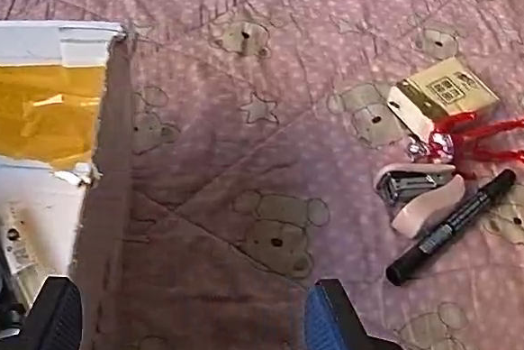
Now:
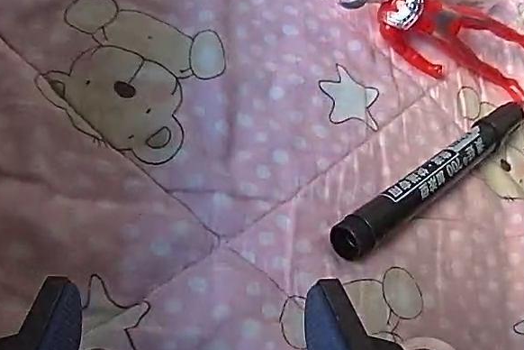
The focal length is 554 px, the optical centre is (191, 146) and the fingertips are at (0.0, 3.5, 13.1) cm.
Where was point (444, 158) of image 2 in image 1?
[461, 217]
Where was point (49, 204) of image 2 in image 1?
[255, 309]
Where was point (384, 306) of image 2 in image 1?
[443, 326]
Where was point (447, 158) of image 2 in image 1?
[463, 216]
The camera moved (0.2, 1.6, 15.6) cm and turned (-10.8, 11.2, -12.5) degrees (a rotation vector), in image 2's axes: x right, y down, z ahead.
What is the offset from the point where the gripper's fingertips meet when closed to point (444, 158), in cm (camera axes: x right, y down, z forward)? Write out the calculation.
Match in image 1: (461, 217)
Lens distortion: too large to triangulate
Depth ≈ 20.4 cm
Right of the camera ≈ 10.0 cm
Down from the camera ≈ 0.5 cm
From the fingertips = (right, down, depth) - fingertips = (10.0, 0.5, 20.4) - (0.0, 3.5, 13.1) = (10.0, -3.0, 7.3) cm
Between the fingers? no
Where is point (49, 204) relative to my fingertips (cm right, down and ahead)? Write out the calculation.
Match in image 1: (255, 309)
Lens distortion: small
Corrected for the turn = (255, 309) rotated by (10.8, -11.2, 12.5) degrees = (122, 199)
Shift in x = 122 - 49 = 73 px
Pixels from centre = 122 - 191 = -69 px
Depth = (focal length × move right - pixels from centre × move ahead) / shift = (554 × 0.2 - (-69) × 15.6) / 73 = (110.8 - (-1076.4)) / 73 = 1187.2 / 73 = 16.3 cm
Right of the camera = (x - centre x) × depth / focal length = (49 - 191) × 16.3 / 554 = -4.2 cm
Down from the camera = (y - centre y) × depth / focal length = (204 - 146) × 16.3 / 554 = 1.7 cm
From the fingertips = (right, down, depth) - fingertips = (-4.2, 1.7, 16.3) - (0.0, 3.5, 13.1) = (-4.2, -1.8, 3.2) cm
Between the fingers? no
